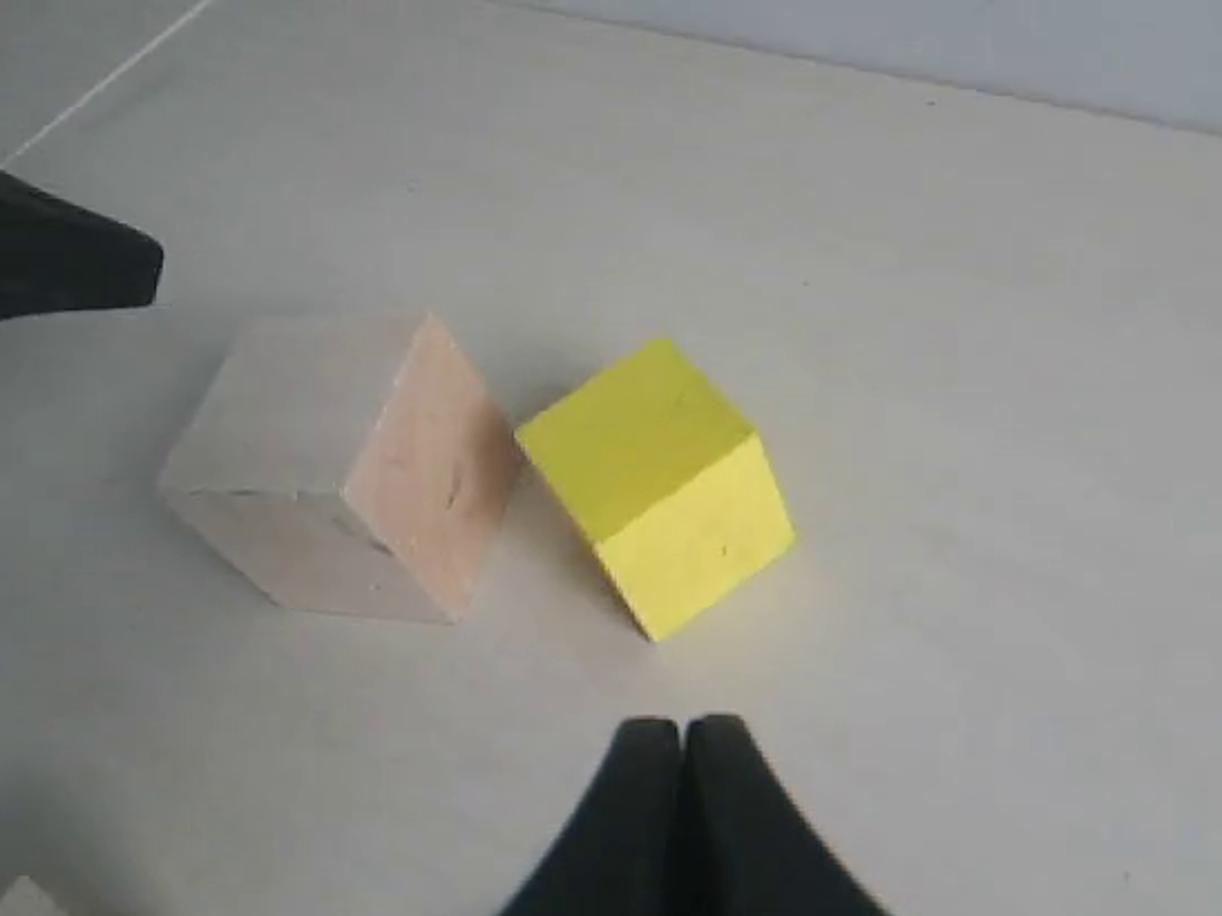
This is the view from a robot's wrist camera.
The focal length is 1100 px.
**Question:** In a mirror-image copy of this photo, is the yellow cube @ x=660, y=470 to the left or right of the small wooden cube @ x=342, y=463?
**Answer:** left

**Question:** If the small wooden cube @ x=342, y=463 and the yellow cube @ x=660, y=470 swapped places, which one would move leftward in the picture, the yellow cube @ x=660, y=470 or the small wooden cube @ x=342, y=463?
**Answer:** the yellow cube

